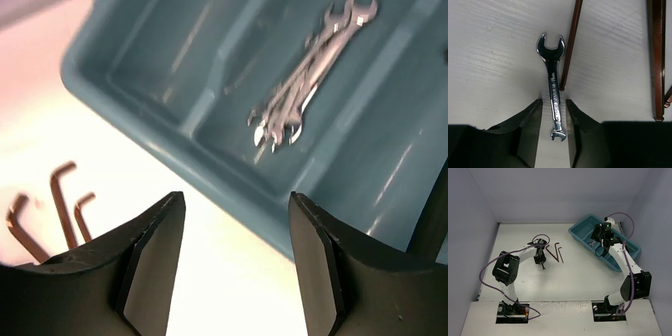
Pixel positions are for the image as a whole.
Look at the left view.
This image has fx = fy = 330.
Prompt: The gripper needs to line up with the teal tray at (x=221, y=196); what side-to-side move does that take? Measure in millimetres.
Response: 11 mm to the left

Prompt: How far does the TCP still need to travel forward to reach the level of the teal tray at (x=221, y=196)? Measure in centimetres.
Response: 6.4 cm

